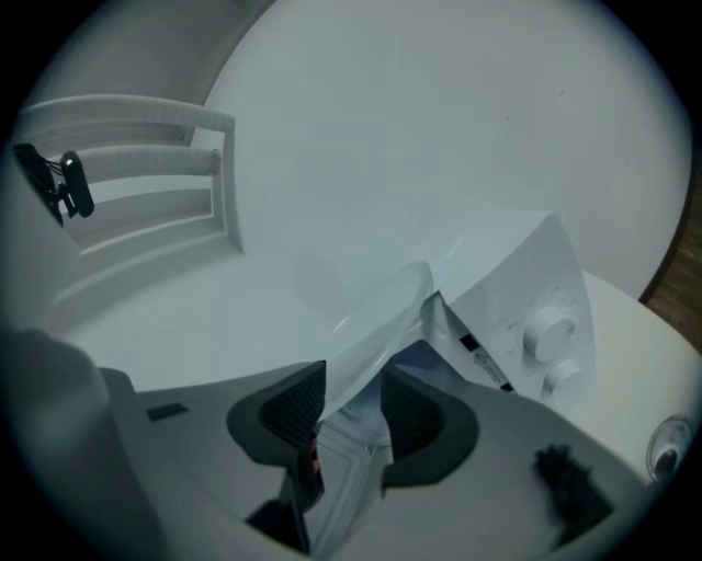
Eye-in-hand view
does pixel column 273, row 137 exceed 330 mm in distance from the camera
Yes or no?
Yes
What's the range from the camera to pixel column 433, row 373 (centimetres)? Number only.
32.1
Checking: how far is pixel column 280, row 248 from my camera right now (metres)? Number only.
0.653
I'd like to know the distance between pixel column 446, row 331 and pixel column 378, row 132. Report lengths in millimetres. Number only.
526
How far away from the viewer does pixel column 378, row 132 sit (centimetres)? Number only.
37.3
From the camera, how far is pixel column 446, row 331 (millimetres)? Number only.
143
